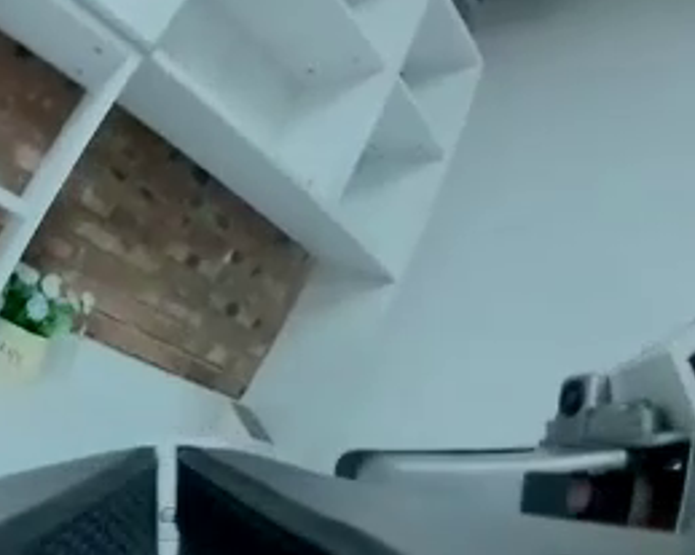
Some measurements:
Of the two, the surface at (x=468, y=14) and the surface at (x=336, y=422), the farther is the surface at (x=468, y=14).
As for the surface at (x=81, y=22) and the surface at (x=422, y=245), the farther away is the surface at (x=422, y=245).
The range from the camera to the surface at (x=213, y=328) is 0.97 meters.
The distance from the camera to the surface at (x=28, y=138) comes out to 0.54 meters.
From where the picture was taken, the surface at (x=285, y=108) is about 0.89 meters away.
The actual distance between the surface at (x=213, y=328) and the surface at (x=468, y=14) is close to 1.60 meters.
